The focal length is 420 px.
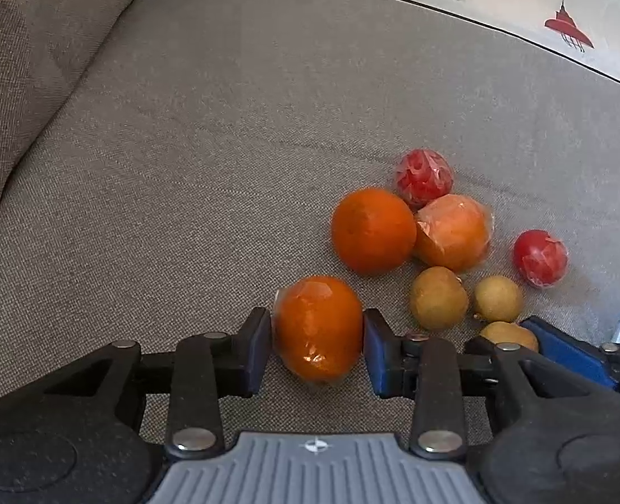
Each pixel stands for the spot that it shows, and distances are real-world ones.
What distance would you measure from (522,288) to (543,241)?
3.0 cm

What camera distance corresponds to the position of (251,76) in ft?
0.794

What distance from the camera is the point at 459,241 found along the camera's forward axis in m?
0.183

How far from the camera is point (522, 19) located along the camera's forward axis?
0.364m

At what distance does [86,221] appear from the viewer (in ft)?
0.549

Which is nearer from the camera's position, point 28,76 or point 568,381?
point 568,381

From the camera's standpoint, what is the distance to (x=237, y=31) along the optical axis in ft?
0.850

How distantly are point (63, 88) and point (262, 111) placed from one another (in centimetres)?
11.3

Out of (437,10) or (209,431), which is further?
(437,10)

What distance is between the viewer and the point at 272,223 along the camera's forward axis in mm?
199

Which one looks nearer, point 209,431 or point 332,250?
point 209,431

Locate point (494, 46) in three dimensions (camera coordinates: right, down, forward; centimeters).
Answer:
(17.0, -18.6, 32.4)

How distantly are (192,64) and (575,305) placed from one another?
0.278 meters

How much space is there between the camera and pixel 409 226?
0.181 metres

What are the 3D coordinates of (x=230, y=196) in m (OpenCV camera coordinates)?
(-0.039, -0.027, 0.201)

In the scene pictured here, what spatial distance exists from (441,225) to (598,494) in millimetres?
150

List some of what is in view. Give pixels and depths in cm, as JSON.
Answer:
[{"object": "grey seat", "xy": [219, 112], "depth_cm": 22.3}, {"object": "wrapped orange", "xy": [319, 328], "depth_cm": 13.8}]

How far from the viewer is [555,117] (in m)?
0.295
